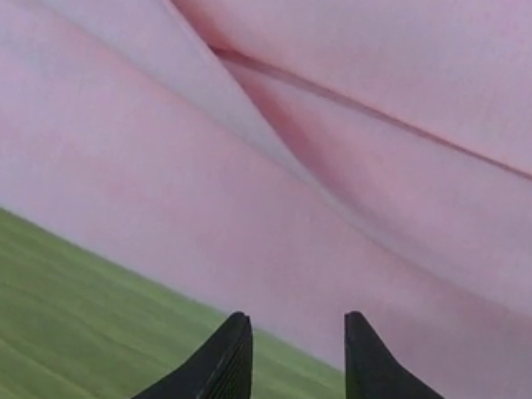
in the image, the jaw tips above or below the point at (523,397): above
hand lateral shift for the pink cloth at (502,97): right: 5.6 cm
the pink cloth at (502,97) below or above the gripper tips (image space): above
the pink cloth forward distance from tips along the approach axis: 6.5 cm
